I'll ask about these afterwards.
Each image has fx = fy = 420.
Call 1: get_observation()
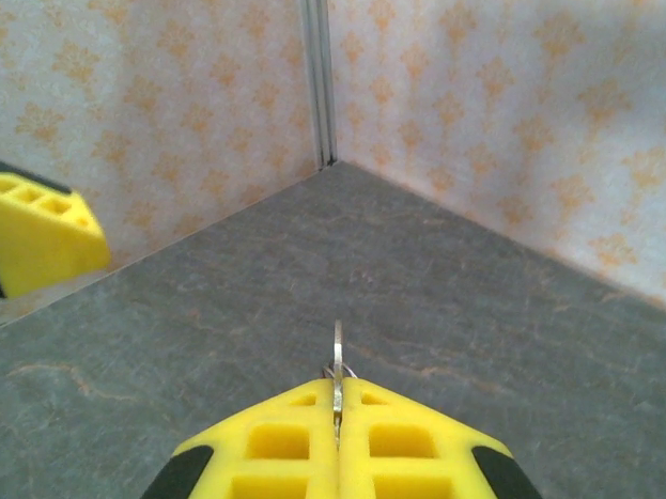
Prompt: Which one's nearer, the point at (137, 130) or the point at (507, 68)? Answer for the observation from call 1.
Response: the point at (507, 68)

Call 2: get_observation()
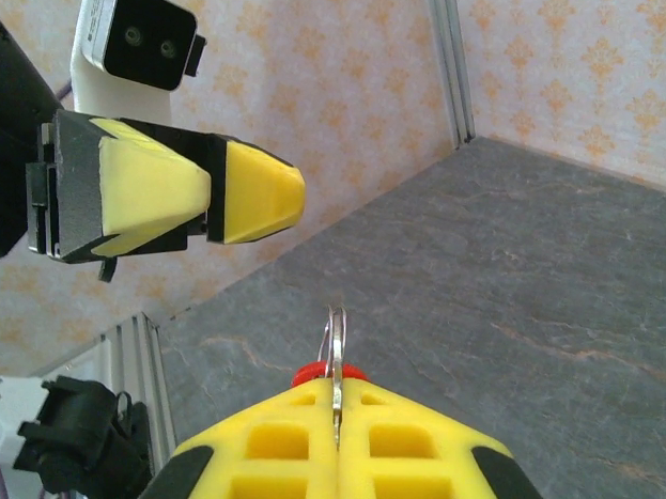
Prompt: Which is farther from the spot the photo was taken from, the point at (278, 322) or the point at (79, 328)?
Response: the point at (79, 328)

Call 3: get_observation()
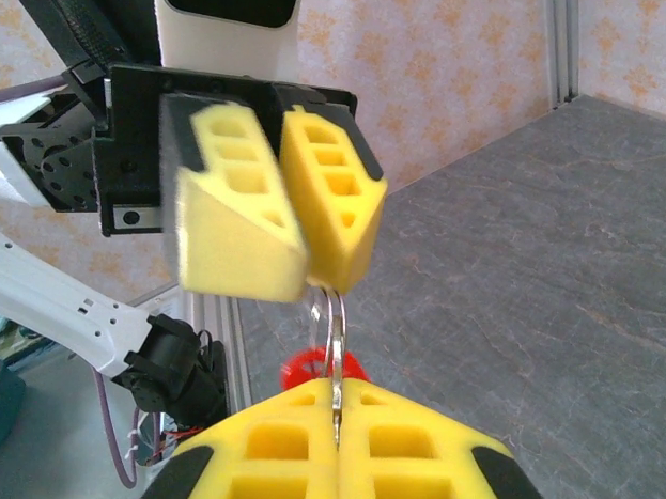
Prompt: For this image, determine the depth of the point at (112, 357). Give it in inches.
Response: 16.6 inches

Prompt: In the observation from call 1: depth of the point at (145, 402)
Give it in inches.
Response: 18.6 inches

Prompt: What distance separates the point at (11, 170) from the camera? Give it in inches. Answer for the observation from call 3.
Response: 10.0 inches

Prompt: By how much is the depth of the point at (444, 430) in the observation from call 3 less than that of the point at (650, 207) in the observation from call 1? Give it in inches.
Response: 16.6 inches

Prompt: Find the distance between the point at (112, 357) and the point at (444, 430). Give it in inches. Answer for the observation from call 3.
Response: 17.0 inches

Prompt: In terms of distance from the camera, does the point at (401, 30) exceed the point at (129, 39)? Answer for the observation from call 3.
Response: yes

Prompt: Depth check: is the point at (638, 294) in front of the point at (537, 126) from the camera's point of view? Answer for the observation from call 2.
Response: yes

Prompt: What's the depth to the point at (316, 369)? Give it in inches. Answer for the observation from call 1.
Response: 19.2 inches

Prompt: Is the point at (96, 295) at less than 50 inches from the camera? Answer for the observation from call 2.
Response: yes

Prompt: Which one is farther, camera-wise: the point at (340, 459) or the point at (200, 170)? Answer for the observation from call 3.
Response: the point at (200, 170)

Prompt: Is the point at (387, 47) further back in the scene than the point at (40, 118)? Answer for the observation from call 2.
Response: yes

